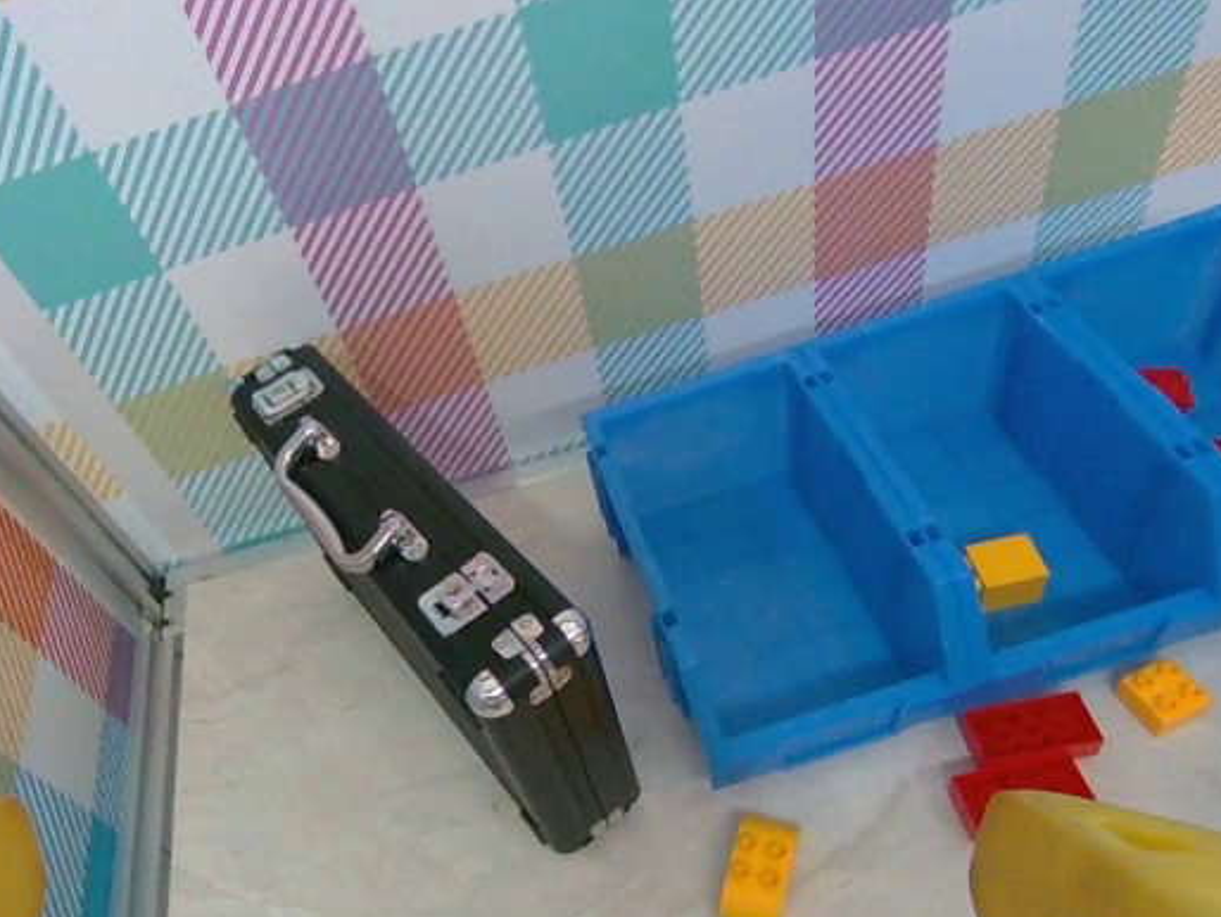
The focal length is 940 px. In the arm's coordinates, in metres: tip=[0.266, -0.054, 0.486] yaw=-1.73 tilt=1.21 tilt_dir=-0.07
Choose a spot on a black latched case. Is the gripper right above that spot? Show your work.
Black latched case: at (443, 609)
Going straight down, the gripper lands: below the picture
Error right in the picture ~ -0.081 m
Error up in the picture ~ 0.213 m
Picture right, in the arm's axes = (cos(yaw), sin(yaw)) = (cos(-1.73), sin(-1.73)) = (-0.159, -0.987)
Picture up, in the arm's axes = (-sin(yaw), cos(yaw)) = (0.987, -0.159)
Move = error right * picture right + error up * picture up = -0.081 * (-0.159, -0.987) + 0.213 * (0.987, -0.159) = (0.223, 0.046) m
Target = tip + move = (0.266, -0.054) + (0.223, 0.046) = (0.489, -0.008) m
Distance to move = sqrt(0.223**2 + 0.046**2) = 0.228 m
Lined up (within 0.02 m)? 0.228 >= 0.02, so no
